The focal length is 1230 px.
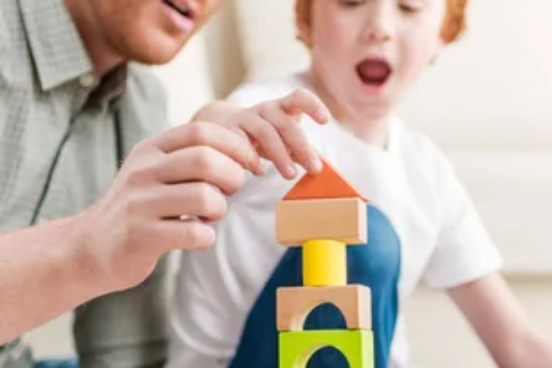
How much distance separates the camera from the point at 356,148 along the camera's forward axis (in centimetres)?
126

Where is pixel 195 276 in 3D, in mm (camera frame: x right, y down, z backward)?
(-79, 91, -1216)

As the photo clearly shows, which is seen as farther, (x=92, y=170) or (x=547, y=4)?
(x=547, y=4)

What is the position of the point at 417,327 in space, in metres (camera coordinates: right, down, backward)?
(0.18, 0.18, -1.57)

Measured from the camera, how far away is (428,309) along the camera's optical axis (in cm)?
157

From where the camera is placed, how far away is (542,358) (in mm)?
1257

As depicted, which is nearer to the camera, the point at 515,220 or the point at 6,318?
the point at 6,318

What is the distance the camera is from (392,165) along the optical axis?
128 cm

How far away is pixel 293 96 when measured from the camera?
0.78 meters

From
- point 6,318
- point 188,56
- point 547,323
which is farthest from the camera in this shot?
point 188,56

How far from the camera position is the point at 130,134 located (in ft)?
4.22

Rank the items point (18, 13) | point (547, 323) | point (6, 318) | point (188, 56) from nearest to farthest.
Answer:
point (6, 318) < point (18, 13) < point (547, 323) < point (188, 56)

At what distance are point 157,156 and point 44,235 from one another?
3.8 inches

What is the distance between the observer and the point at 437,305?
1.58 m

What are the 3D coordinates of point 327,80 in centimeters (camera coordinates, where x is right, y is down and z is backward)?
(6, -11, -132)

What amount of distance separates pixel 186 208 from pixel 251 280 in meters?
0.45

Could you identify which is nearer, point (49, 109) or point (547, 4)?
point (49, 109)

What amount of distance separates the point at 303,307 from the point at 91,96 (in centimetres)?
52

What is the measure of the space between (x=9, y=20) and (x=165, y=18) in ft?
0.48

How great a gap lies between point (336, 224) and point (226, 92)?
4.78ft

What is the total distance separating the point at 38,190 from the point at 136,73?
212 mm

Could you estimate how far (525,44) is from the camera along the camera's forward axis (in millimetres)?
2163

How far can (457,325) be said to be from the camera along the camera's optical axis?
1.58 m
